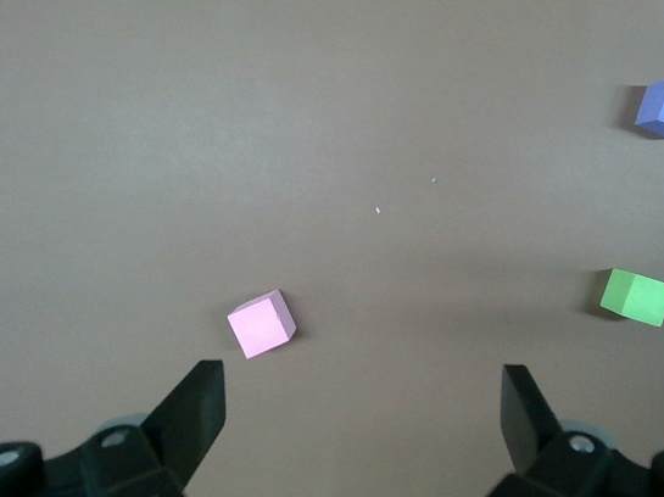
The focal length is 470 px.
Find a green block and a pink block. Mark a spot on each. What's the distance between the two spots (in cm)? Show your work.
Green block: at (637, 296), depth ~ 63.5 cm
Pink block: at (263, 325), depth ~ 61.2 cm
Gap in the image plane ~ 50.0 cm
Depth gap = 63.5 - 61.2 = 2.3 cm
Total distance = sqrt(gap in the image plane**2 + depth gap**2) = sqrt(50.0**2 + 2.3**2) = 50.1 cm
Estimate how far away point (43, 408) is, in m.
0.66
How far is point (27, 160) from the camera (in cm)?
64.4
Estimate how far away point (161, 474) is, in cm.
8.6
